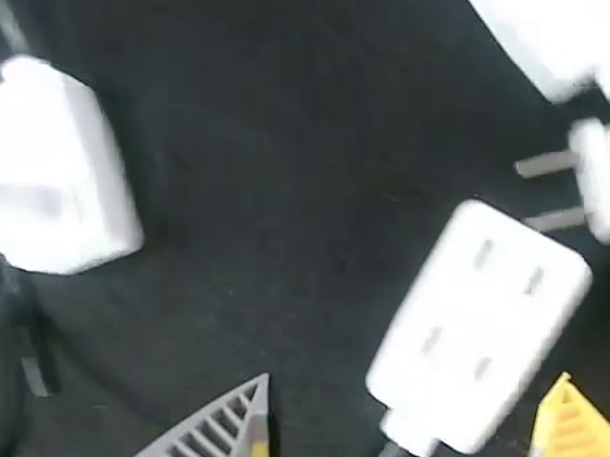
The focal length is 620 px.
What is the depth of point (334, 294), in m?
0.162
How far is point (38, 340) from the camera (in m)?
0.186
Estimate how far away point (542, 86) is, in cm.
13.9
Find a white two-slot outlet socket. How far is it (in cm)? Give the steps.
Position in the image: (479, 326)
Edges: (423, 420), (532, 230)
Span in pixels = sqrt((532 - 423)^2 + (420 - 230)^2) = 219 px
Real span ≈ 4.8 cm
Distance = focal length * real span / span in pixels = 620 * 4.8 / 219 = 13.6 cm
